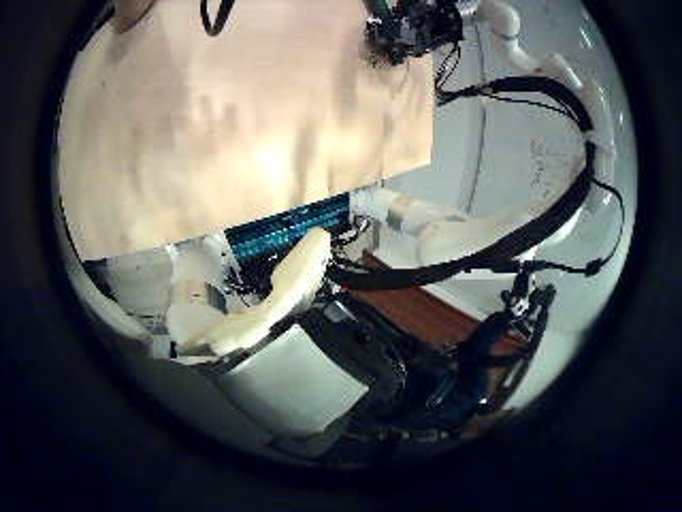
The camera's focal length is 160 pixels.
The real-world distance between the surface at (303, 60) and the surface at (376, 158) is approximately 29 centimetres.
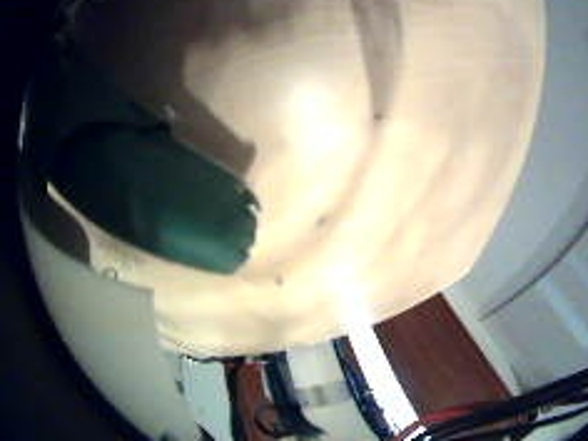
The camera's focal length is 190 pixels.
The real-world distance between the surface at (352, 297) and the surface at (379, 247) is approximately 8 centimetres.
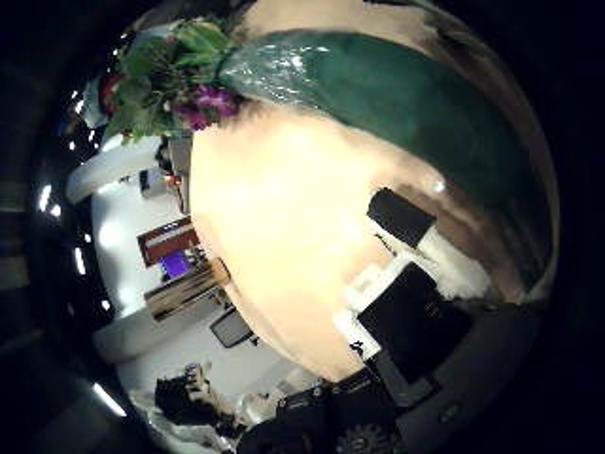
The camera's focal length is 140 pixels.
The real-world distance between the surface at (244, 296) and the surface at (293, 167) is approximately 42 centimetres.
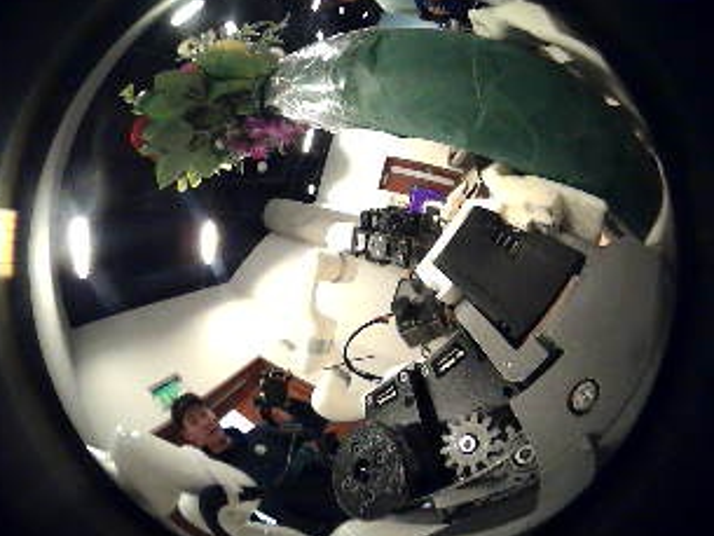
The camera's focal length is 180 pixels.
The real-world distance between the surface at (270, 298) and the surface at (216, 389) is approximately 136 centimetres.
